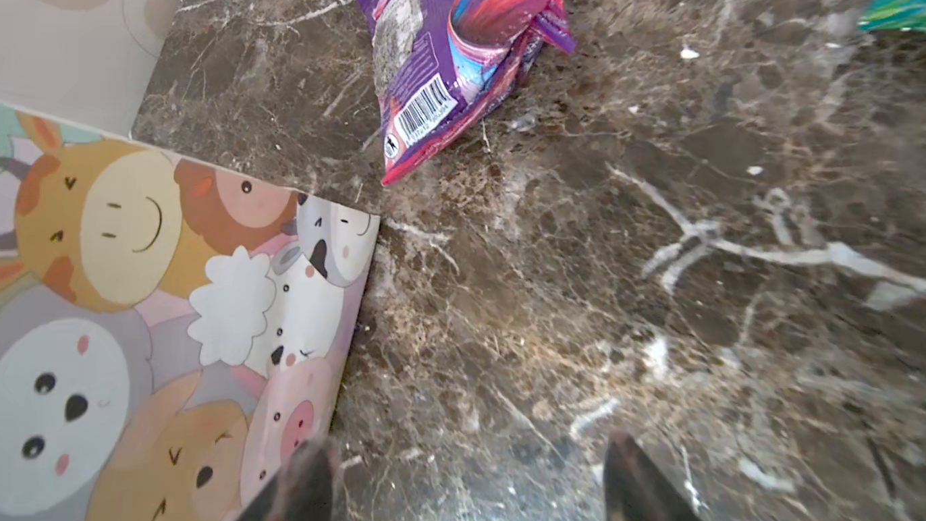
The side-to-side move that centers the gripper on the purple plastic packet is 2 millimetres right.
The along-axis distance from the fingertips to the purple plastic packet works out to 169 millimetres.
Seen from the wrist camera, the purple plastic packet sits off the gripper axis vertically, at 66 millimetres up.
